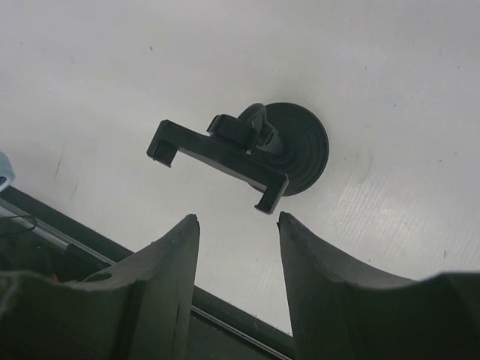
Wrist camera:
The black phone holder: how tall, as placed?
It stands 21.2 cm high.
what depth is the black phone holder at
Estimated at 34.2 cm.
